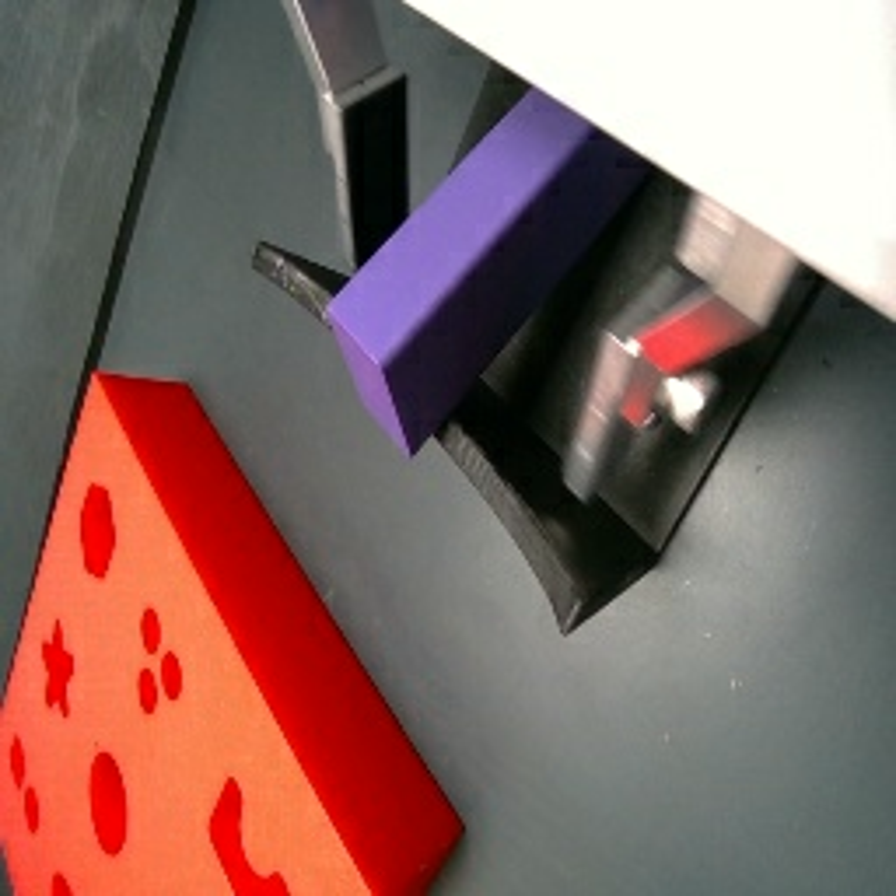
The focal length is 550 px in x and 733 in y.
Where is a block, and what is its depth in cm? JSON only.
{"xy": [414, 327], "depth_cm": 11.7}
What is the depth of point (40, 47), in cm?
29.8
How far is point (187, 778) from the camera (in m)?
0.219
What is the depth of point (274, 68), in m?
0.270
